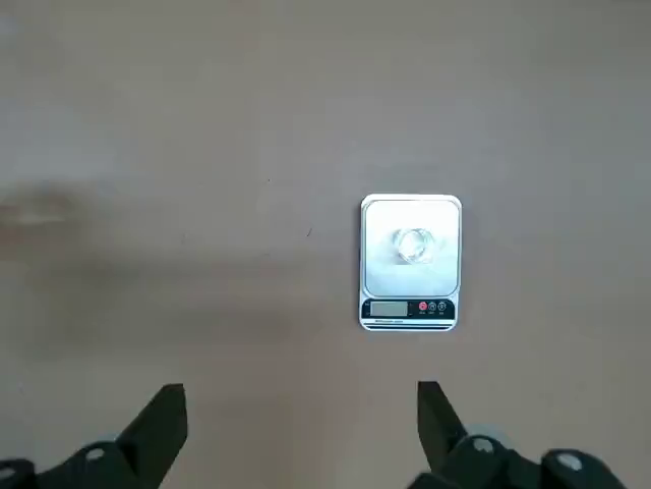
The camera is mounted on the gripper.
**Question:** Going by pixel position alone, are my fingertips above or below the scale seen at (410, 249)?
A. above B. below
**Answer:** B

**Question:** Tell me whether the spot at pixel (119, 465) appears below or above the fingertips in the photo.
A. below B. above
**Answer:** A

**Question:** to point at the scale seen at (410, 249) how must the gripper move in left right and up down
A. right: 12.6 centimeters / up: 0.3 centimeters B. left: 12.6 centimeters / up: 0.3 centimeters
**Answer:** A

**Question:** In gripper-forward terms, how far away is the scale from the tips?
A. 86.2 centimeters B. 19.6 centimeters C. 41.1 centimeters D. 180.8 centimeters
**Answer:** C

